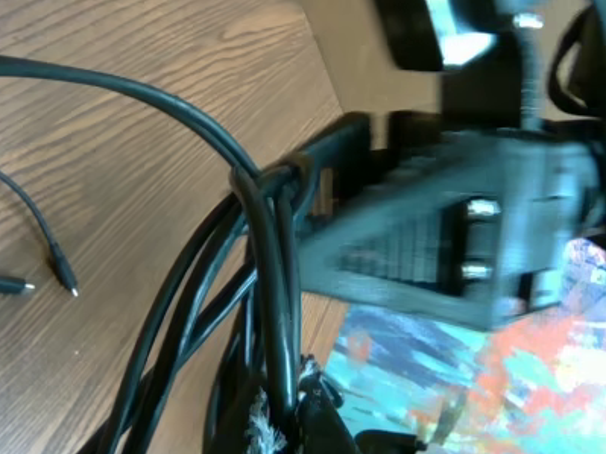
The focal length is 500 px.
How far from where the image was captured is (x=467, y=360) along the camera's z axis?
110.5cm

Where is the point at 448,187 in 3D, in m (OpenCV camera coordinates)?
(0.045, -0.012, 0.153)

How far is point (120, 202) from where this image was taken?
0.41 m

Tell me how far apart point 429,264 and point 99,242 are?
29.8 cm

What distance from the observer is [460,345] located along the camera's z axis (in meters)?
1.09

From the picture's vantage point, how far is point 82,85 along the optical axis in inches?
15.27

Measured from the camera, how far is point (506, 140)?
15.5 centimetres

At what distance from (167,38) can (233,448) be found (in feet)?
1.61

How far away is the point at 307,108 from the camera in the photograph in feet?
2.40

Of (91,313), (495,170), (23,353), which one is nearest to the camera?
(495,170)

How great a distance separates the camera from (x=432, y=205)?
15.5cm

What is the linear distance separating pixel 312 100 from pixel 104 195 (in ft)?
1.42

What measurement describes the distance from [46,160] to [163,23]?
8.15 inches

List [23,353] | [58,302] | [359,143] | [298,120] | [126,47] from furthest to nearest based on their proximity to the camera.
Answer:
[298,120] > [126,47] > [58,302] > [23,353] > [359,143]

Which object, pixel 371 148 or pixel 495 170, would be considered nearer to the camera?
pixel 495 170

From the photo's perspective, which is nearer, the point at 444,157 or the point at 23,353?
the point at 444,157

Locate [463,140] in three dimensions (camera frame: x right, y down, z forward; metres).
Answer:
(0.054, -0.029, 0.166)

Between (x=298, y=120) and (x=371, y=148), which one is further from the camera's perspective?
(x=298, y=120)

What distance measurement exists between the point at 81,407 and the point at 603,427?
43.85 inches

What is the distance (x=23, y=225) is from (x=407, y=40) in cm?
27.9

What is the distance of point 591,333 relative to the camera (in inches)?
37.87

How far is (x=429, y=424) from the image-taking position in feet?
4.13

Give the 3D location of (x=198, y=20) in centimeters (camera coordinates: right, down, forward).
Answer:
(-11.5, -22.6, 53.3)
